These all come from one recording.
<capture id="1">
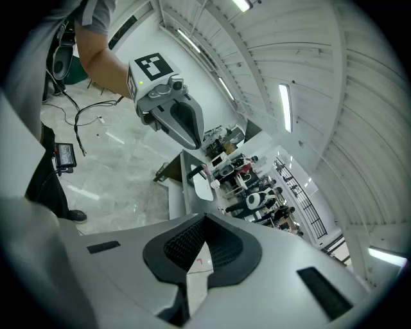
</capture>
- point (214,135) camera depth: 3.90 meters.
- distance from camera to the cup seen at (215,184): 1.12 meters.
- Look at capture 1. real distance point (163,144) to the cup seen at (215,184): 1.65 meters.
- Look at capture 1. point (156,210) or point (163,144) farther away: Point (163,144).
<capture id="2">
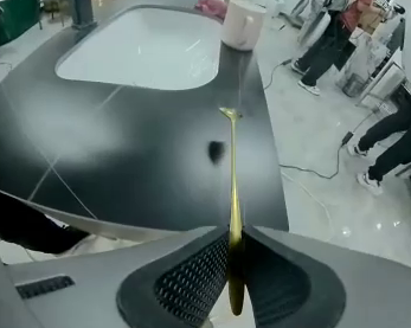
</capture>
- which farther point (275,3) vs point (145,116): Point (275,3).
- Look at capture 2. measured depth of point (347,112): 1.59 meters.
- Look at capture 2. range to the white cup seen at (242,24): 0.28 meters.
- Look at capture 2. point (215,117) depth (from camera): 0.22 meters.
